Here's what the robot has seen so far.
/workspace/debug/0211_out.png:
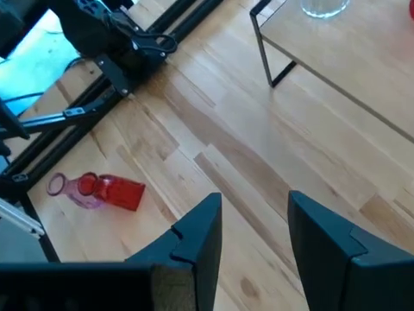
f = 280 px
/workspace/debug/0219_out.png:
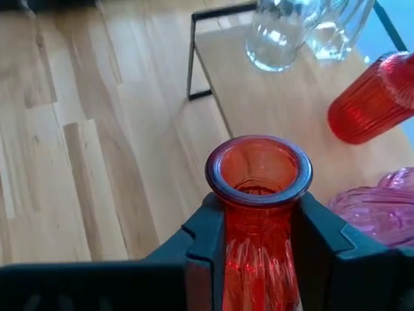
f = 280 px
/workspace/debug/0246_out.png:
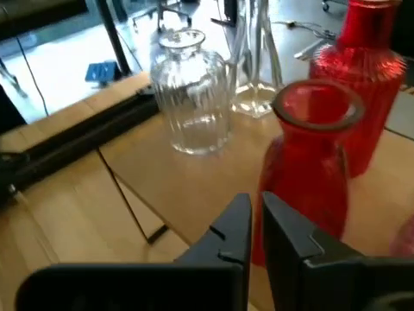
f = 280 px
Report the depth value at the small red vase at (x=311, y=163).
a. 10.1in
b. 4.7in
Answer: b
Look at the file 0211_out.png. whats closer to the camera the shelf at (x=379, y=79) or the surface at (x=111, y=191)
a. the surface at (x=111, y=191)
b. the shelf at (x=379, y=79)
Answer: b
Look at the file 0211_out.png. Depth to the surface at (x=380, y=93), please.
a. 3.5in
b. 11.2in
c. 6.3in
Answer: b
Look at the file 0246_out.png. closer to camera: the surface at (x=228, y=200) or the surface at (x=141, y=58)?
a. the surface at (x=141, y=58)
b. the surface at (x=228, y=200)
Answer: b
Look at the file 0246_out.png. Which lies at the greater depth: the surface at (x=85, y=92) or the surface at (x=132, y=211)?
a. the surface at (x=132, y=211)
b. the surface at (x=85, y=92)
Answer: b
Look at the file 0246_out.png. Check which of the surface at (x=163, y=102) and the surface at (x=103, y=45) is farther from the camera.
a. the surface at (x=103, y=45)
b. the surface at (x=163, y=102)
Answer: a
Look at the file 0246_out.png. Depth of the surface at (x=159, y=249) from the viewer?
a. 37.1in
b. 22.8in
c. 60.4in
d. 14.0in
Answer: d
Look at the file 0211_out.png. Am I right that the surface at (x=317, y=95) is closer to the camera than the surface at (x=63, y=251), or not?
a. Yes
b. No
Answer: a
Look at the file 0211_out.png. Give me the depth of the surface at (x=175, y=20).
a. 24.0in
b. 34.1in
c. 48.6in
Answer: a
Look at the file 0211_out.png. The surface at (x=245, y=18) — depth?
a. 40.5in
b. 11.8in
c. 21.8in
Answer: c
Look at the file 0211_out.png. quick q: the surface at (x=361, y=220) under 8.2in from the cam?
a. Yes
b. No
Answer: b
